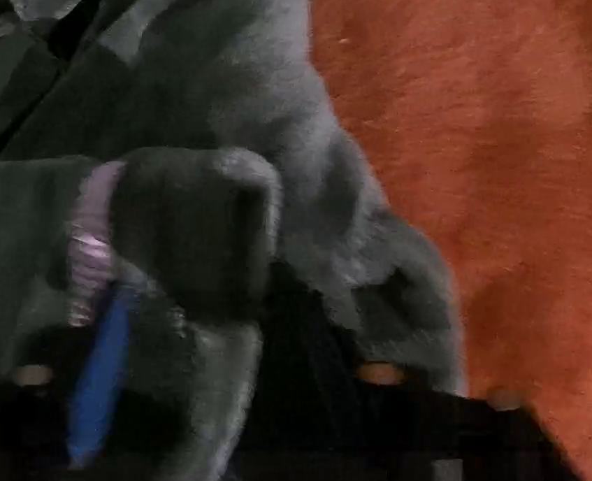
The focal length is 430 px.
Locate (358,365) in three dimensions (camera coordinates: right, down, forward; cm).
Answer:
(1.4, 2.6, 8.7)

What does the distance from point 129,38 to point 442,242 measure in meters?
0.15

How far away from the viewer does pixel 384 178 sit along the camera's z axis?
159 millimetres

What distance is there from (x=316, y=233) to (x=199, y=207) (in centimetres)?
3.7

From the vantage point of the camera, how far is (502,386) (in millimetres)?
131

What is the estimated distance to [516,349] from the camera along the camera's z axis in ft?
0.44

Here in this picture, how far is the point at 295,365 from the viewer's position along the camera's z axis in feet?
0.29

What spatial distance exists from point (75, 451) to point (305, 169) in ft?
0.33

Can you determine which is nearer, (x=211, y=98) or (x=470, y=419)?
(x=470, y=419)

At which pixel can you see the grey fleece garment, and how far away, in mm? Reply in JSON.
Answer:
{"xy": [135, 128], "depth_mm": 152}

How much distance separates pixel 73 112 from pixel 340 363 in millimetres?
150

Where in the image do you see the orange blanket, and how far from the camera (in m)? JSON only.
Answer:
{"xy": [522, 92], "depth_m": 0.152}

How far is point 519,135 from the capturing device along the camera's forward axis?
0.15 m

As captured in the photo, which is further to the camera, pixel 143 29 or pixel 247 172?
pixel 143 29

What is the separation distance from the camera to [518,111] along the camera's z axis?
15.1 cm

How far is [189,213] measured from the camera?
11.5cm

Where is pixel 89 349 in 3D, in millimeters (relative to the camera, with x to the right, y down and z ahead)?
(-41, 24, 79)

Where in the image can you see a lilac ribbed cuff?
[91,245]

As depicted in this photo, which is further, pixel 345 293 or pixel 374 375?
pixel 345 293

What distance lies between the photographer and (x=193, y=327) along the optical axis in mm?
115
